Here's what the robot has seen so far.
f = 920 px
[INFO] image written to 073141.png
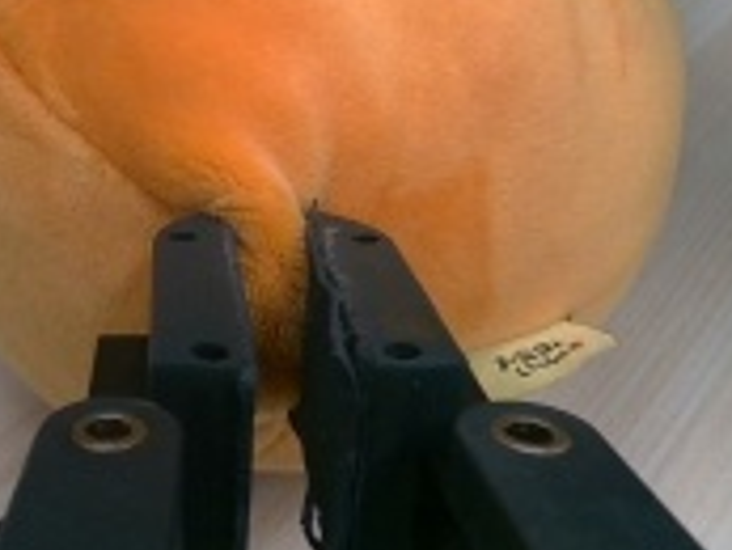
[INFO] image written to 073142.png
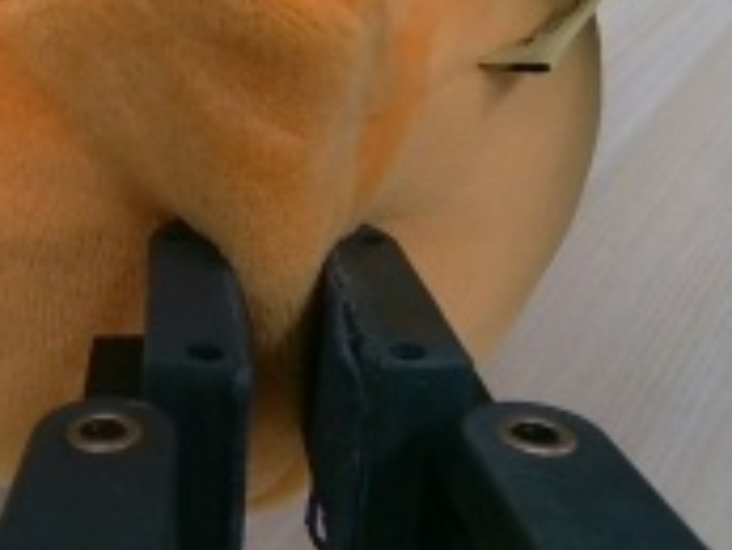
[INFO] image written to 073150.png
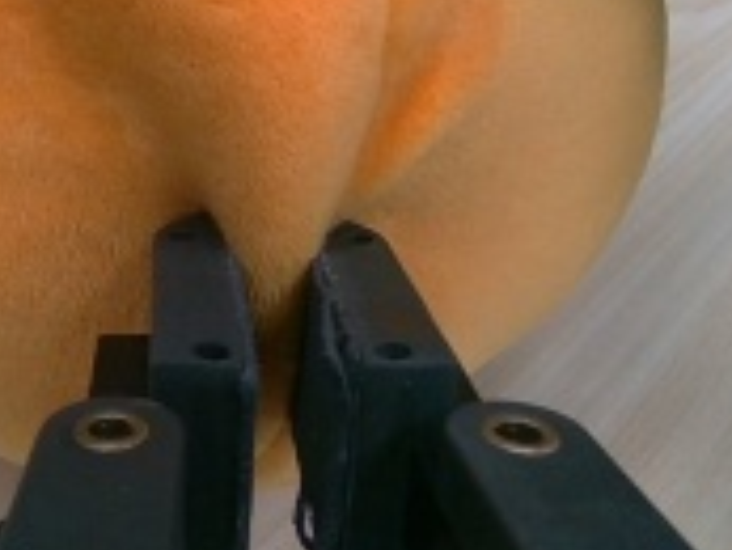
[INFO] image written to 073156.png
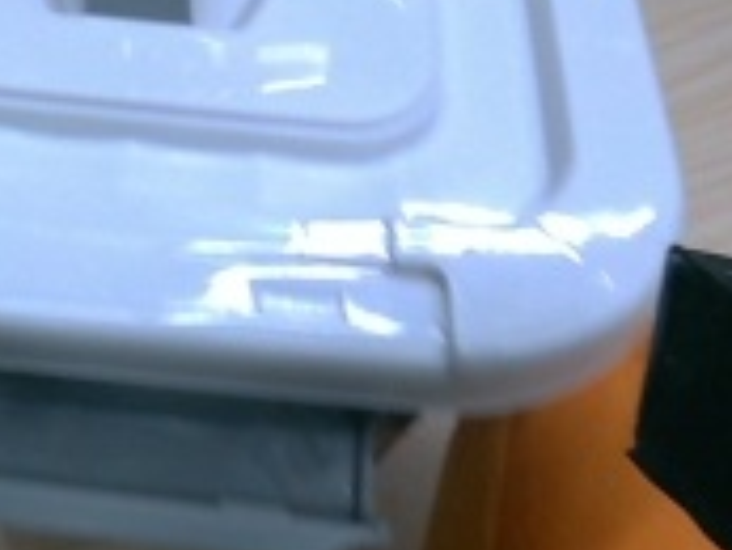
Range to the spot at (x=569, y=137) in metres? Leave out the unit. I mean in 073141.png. 0.11
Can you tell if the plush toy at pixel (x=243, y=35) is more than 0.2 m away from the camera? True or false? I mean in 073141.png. false
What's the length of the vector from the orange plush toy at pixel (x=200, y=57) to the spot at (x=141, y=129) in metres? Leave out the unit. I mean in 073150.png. 0.01
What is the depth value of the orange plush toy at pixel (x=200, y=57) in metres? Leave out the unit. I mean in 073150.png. 0.09
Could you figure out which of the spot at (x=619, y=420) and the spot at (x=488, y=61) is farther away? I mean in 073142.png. spot at (x=619, y=420)
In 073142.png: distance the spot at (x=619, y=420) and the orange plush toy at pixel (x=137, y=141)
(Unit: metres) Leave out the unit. 0.16
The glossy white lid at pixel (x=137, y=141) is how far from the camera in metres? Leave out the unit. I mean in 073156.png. 0.14
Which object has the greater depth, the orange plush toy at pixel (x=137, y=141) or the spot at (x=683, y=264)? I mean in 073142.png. spot at (x=683, y=264)
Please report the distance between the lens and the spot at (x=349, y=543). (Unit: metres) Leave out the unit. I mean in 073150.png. 0.08
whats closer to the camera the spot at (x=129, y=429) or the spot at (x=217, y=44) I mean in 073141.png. spot at (x=129, y=429)
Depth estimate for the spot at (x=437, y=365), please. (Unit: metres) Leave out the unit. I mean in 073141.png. 0.08
